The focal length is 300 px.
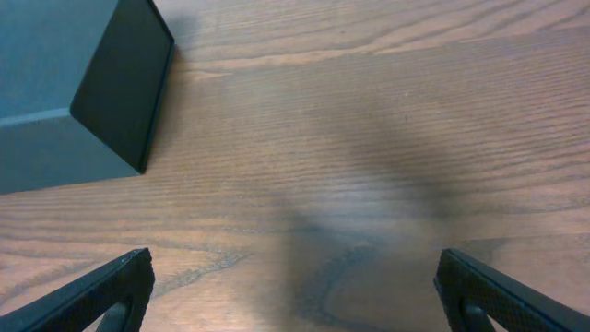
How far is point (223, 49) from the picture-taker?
32.7 centimetres

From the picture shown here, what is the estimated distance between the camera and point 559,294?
0.532 feet

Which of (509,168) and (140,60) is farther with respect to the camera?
(140,60)

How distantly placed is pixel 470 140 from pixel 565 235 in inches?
3.16

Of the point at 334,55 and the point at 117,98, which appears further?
the point at 334,55

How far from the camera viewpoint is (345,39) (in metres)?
0.30

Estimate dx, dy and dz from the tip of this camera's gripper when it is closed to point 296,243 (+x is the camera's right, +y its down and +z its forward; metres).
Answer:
(0.003, 0.018, 0.106)

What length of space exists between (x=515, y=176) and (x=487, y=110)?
0.06 m

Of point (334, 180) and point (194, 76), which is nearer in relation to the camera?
point (334, 180)

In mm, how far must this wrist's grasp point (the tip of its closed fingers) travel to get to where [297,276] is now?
102

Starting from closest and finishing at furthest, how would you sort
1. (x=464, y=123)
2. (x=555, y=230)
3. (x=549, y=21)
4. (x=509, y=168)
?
1. (x=555, y=230)
2. (x=509, y=168)
3. (x=464, y=123)
4. (x=549, y=21)

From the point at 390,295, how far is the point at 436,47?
22.5 centimetres

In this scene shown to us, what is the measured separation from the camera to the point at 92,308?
0.07m

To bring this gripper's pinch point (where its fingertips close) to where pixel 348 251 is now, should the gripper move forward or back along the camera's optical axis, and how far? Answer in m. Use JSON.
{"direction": "forward", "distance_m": 0.098}

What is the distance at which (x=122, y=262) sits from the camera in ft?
0.27

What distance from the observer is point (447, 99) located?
0.798 ft

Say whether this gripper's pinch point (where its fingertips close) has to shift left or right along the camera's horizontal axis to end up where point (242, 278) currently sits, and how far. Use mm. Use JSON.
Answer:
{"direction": "left", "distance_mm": 32}

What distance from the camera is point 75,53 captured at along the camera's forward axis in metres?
0.21

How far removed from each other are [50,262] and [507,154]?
1.130ft

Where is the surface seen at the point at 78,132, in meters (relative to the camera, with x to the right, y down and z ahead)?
(-0.144, -0.022, 0.200)

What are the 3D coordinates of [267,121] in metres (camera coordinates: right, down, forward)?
(-0.021, -0.038, 0.262)

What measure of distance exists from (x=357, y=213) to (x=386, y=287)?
5.0 centimetres

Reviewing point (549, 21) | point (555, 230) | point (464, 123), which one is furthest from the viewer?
point (549, 21)

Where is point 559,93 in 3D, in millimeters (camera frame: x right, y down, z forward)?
(206, -55, 229)

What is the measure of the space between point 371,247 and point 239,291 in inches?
3.50

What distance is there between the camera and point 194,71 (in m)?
0.32

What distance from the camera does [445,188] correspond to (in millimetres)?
204
